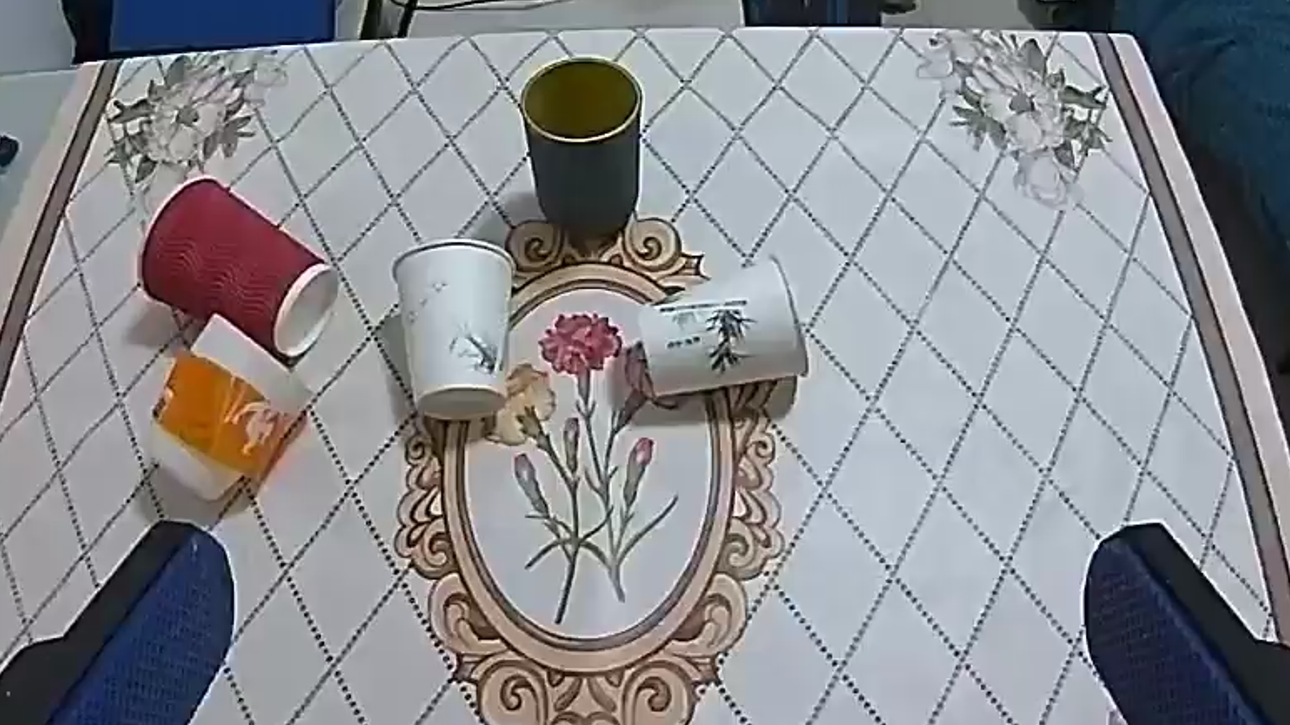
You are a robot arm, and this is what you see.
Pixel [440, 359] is 54 mm above the tabletop.
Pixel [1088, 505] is 0 mm above the tabletop.
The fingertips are 422 mm off the tabletop.
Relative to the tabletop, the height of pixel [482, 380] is 47 mm.
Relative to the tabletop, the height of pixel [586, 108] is 84 mm.
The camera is 547 mm above the tabletop.
